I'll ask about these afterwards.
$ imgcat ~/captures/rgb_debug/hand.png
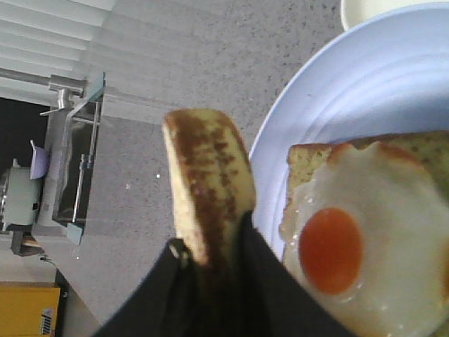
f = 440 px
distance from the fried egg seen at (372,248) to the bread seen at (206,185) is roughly 4.0 inches
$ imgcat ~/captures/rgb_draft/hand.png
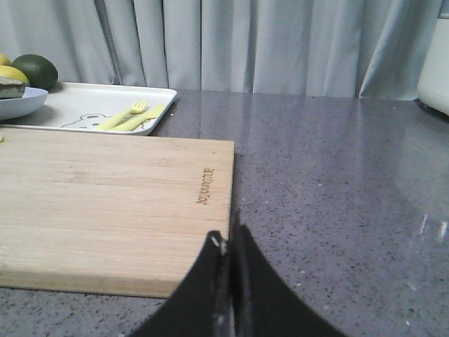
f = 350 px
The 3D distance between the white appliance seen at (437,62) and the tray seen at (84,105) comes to 23.6 inches.
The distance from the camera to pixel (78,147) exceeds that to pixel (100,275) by 6.7 inches.
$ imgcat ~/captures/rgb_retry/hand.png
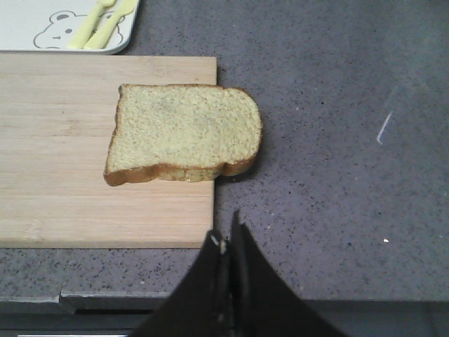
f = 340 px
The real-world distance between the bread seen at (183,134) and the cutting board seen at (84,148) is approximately 3.8 inches.
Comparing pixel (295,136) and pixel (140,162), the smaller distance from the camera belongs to pixel (140,162).
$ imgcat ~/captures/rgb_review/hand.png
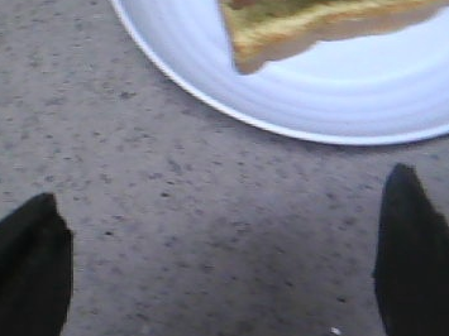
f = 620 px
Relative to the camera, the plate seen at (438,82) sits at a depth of 10.6 inches.
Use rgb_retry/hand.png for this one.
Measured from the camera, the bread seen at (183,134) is 12.6 inches away.
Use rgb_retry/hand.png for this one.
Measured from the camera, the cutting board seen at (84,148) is 13.0 inches away.
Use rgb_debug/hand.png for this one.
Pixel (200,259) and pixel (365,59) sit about 6.1 inches from each other.
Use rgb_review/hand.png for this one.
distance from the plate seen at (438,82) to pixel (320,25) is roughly 2.3 inches
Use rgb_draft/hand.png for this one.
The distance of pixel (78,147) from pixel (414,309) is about 13.3 inches.
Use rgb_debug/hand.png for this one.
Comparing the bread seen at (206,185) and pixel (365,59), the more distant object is pixel (365,59).
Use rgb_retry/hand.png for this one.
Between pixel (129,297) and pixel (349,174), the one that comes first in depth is pixel (129,297).
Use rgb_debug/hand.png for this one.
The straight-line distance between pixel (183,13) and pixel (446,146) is 15.9 inches.
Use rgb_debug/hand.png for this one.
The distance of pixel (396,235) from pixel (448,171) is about 1.2 inches.
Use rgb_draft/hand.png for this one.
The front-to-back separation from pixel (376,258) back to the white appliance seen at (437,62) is 13.4 inches.
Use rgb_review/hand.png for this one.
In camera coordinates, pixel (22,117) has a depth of 11.2 inches.
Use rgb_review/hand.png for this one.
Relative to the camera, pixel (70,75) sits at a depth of 11.4 inches.
